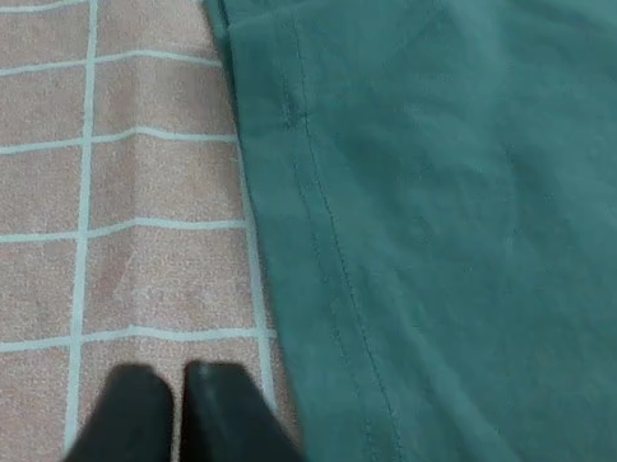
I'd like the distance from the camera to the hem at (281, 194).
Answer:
33.1 cm
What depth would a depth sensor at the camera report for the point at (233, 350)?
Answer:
28.9 cm
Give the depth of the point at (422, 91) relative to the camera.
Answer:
36.7 cm
